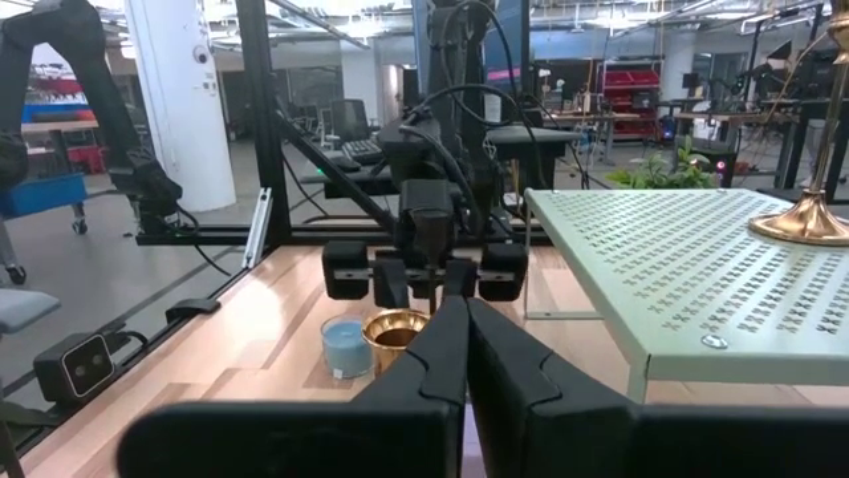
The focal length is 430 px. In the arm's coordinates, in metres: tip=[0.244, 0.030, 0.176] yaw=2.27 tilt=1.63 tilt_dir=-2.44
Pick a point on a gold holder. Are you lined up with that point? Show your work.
Gold holder: at (805, 225)
Where the gripper would land if it went straight down: (466, 446)
Gap right in the image ≈ 0.251 m
Gap up in the image ≈ 0.187 m
Image right, in the arm's axes = (cos(yaw), sin(yaw)) = (cos(2.27), sin(2.27)) = (-0.644, 0.765)
Image up, in the arm's axes = (-sin(yaw), cos(yaw)) = (-0.765, -0.644)
Move = gap right * image right + gap up * image up = 0.251 * (-0.644, 0.765) + 0.187 * (-0.765, -0.644) = (-0.305, 0.072) m
Goal = tip + move = (0.244, 0.030) + (-0.305, 0.072) = (-0.061, 0.102) m
Length of the move = sqrt((-0.305)^2 + 0.072^2) = 0.313 m
Lined up (within 0.02 m)? 0.313 >= 0.02, so no
